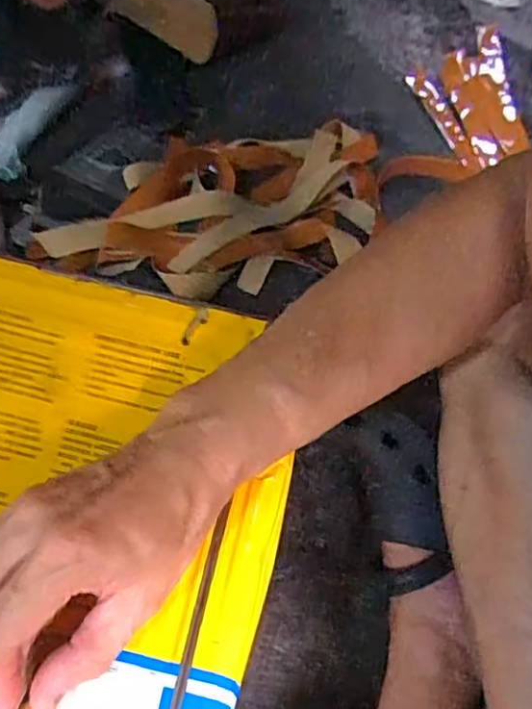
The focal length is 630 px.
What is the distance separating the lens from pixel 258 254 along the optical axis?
2.202 ft

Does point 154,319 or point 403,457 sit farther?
point 403,457

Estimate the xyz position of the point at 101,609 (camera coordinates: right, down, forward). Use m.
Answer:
(-0.071, 0.111, 0.253)

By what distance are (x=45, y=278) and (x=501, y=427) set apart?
31.7 centimetres

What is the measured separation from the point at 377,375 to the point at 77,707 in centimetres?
21.5

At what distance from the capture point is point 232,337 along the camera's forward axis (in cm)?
36.7

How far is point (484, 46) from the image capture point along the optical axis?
3.041 ft

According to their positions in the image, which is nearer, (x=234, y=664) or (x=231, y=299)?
(x=234, y=664)

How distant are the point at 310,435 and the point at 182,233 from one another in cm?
43.2

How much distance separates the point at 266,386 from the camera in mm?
302

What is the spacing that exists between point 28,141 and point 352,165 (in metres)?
0.380

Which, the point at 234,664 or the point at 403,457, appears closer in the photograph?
the point at 234,664

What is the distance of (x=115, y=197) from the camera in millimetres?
771

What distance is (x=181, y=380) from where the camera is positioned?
35.4 cm

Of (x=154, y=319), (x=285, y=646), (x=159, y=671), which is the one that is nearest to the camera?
(x=159, y=671)

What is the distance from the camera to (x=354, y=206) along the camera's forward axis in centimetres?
77.3

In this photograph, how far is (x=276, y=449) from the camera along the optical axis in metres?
0.304

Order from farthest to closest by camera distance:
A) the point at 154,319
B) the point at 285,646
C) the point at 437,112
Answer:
the point at 437,112, the point at 285,646, the point at 154,319

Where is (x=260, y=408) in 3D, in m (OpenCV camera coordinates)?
(-0.003, 0.027, 0.298)

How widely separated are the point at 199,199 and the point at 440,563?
437 mm

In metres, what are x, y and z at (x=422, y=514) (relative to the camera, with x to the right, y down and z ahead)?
(0.124, 0.129, 0.499)

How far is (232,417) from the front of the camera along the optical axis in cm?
29.4

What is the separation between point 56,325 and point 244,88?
66.1 centimetres
